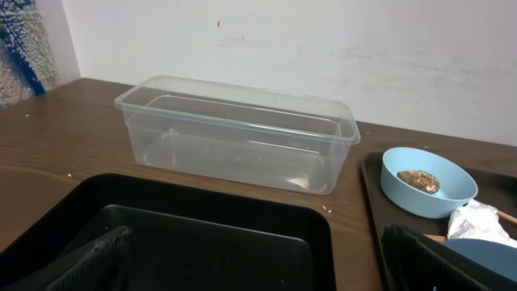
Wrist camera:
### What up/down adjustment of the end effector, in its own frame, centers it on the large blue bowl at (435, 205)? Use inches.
Down 5.3 in.

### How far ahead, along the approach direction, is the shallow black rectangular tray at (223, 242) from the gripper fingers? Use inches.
5.4 in.

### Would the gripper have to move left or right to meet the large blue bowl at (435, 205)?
Right.

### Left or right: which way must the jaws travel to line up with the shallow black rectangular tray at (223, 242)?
Left.

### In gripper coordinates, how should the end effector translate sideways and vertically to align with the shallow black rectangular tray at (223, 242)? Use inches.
Left 1.6 in and down 5.7 in.

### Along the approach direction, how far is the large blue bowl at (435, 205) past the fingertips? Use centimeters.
18.5 cm.

